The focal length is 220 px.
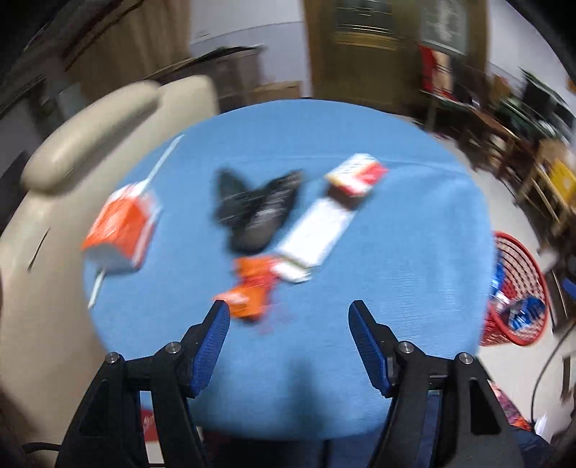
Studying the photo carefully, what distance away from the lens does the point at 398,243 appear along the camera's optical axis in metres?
0.255

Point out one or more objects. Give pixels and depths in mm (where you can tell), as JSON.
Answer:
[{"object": "blue-covered table", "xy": [396, 252], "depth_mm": 248}, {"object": "orange carton", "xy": [121, 227], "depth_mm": 236}, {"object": "red-and-white box", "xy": [356, 176], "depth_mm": 266}, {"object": "white flat packet", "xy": [317, 234], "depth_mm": 255}, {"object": "cream padded chair", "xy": [90, 119]}, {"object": "orange wrapper", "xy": [252, 292], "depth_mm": 214}]

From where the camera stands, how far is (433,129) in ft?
5.927

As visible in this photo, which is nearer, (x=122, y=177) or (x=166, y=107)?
(x=122, y=177)

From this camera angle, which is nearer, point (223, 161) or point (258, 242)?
point (258, 242)

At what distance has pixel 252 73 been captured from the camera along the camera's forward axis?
5.695 ft

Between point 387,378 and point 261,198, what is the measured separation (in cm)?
23.1

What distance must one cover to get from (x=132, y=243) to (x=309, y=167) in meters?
0.314

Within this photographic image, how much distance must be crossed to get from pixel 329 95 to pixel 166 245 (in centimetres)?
268.8

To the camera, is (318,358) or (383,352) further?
(318,358)

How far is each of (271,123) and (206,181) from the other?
27.8cm

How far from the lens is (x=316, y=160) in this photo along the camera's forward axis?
0.387 metres

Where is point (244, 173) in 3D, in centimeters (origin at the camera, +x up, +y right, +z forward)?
(13.4, -7.8, 38.4)

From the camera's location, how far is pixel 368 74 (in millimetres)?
1815

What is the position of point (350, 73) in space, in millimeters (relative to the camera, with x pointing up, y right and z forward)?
(1970, 720, 1876)

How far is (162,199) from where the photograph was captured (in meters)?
0.374

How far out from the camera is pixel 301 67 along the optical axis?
188.4 cm

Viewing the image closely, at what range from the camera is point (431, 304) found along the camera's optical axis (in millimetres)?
200
